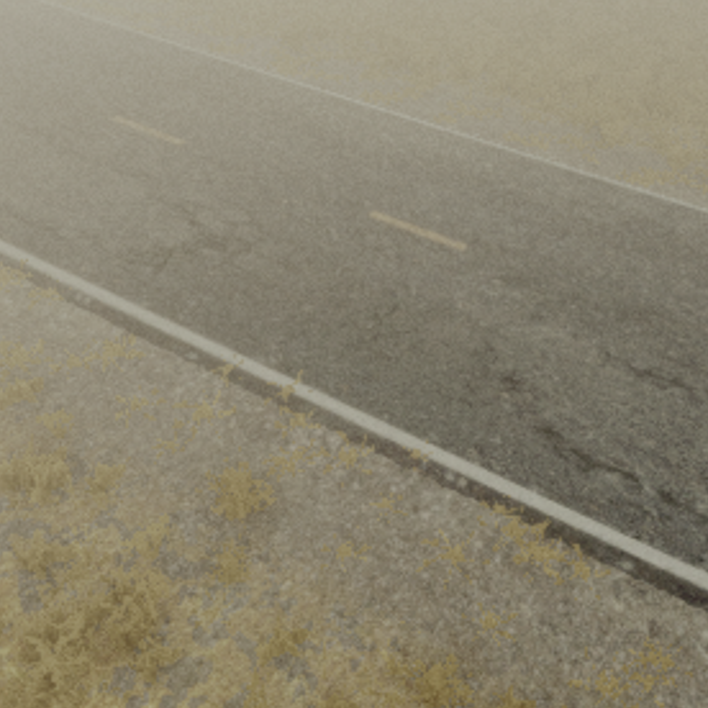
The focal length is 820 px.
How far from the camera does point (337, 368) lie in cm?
1090

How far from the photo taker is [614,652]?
8.24 meters

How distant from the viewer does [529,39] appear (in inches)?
795

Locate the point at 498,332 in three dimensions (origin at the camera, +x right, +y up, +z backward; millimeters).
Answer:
(1999, 339, -11202)

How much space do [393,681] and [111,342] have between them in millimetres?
5531

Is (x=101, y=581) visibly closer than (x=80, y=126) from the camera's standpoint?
Yes

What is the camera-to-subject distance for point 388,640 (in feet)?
25.8

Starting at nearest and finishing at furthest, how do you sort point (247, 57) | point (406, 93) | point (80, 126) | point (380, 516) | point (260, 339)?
point (380, 516), point (260, 339), point (80, 126), point (406, 93), point (247, 57)

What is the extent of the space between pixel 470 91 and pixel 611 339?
8.36 metres

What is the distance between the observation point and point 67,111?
16.1 m

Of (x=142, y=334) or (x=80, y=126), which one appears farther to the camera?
(x=80, y=126)

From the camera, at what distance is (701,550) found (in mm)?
8747

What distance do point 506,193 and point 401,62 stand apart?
21.0 ft

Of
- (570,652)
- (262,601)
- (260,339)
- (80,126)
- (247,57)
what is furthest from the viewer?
(247,57)

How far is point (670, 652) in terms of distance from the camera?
820 cm

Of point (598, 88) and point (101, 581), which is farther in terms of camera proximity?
point (598, 88)

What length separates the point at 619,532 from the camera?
8.97 meters

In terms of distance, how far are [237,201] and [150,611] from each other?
7021 mm

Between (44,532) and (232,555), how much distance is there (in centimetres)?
211

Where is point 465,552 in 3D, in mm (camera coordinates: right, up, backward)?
(1227, -1972, -9107)

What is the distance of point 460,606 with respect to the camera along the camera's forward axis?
8680mm

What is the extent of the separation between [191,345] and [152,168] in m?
4.60

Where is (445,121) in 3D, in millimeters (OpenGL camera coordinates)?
(1885, 4857, -16515)
